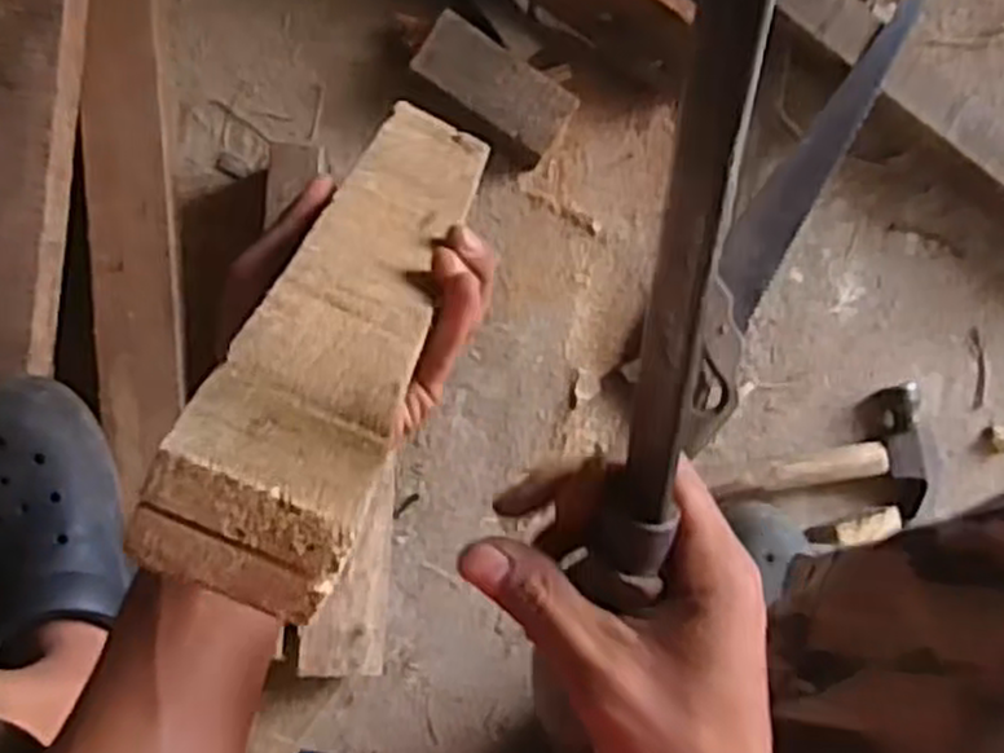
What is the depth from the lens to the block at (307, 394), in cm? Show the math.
Opposite edges: (426, 111), (218, 592)
Real size parallel to the image plane: about 21.2 cm
Apparent size = sqrt((426 - 218)^2 + (592 - 111)^2) = 524 px
Focal length: about 950 px
Depth = focal length * real size / apparent size = 950 * 21.2 / 524 = 38.4 cm
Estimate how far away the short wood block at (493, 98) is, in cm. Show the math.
Opposite edges: (419, 46), (558, 140)
Real size parallel to the image plane: about 13.5 cm
Apparent size = sqrt((558 - 419)^2 + (140 - 46)^2) = 168 px
Depth = focal length * real size / apparent size = 950 * 13.5 / 168 = 76.3 cm
